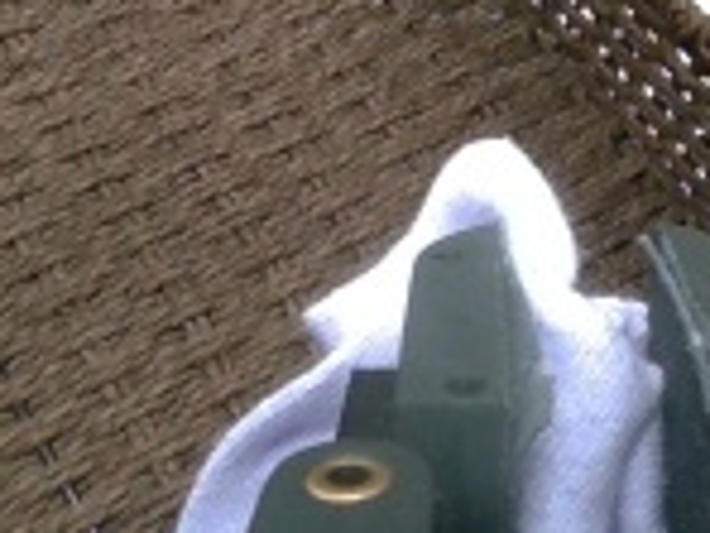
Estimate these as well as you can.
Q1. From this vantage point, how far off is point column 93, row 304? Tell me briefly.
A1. Its depth is about 11.2 in.

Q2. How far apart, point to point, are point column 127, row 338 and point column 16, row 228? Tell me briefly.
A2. I'd say 1.7 in.

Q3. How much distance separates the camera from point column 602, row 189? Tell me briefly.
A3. 12.3 in from the camera.

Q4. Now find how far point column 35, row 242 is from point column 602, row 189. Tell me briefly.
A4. I'd say 6.4 in.

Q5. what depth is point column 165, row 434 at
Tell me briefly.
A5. The depth is 10.7 in.

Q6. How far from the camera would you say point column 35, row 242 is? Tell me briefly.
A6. Roughly 11.4 in.

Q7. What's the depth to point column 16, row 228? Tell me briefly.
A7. 11.4 in or so.

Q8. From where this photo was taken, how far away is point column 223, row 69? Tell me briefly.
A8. I'd estimate 12.5 in.

